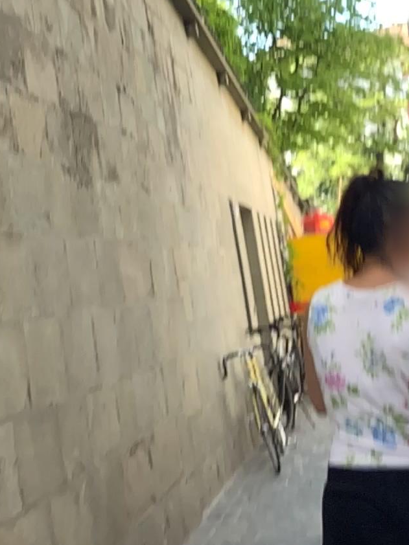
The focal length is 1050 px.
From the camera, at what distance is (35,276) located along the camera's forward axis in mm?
4368

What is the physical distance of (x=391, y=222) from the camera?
2318mm

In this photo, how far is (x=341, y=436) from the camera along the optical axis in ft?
7.72

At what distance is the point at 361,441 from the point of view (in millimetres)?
2324

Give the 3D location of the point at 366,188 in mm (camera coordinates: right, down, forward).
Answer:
(367, -189, 2360)

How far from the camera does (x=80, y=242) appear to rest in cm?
501

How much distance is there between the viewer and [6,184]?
4.19 m

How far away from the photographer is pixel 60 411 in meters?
4.48

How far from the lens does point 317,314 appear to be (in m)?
2.38

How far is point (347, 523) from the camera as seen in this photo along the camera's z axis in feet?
7.53

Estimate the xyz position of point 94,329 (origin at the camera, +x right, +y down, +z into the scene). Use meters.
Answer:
(-0.52, 0.26, 5.03)
